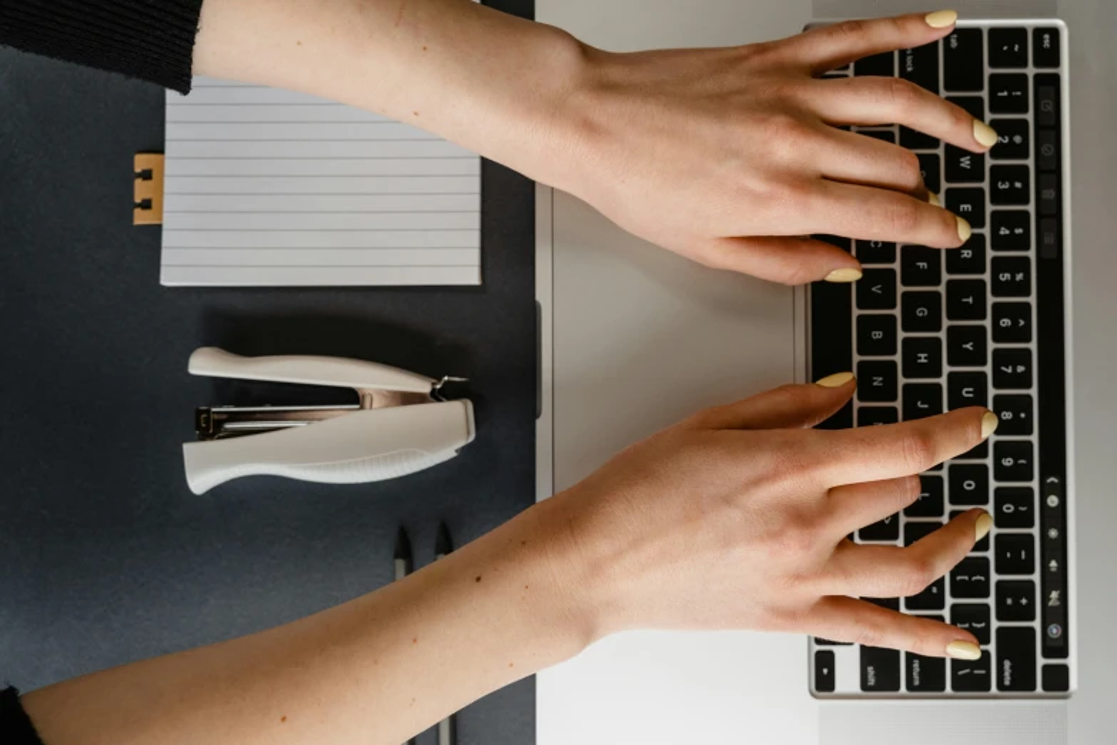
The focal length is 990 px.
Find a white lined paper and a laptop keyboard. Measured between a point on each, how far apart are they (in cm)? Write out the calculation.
White lined paper: pixel (310, 196), depth ≈ 42.0 cm
Laptop keyboard: pixel (969, 364), depth ≈ 40.2 cm
Difference across the image ≈ 28.2 cm
Depth difference = 42.0 - 40.2 = 1.8 cm
Distance = √(difference across the image² + depth difference²) = √(28.2² + 1.8²) = 28.3 cm
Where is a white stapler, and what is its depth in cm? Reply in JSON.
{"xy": [325, 433], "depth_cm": 40.9}
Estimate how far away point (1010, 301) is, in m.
0.402
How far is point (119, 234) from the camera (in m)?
0.434
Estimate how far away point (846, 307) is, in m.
0.403
